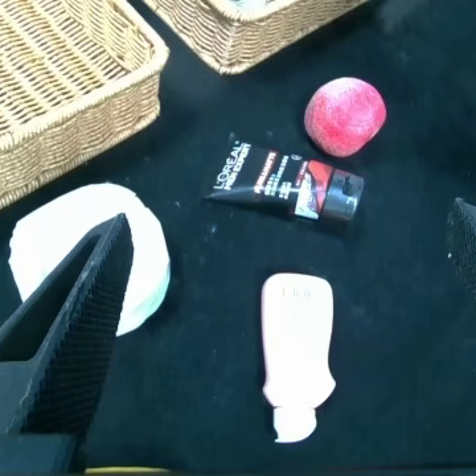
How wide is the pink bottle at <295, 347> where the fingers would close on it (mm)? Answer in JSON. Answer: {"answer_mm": 47}
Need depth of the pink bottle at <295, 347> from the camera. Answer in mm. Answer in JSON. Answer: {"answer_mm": 299}
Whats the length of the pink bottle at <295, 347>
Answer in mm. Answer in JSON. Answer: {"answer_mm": 114}
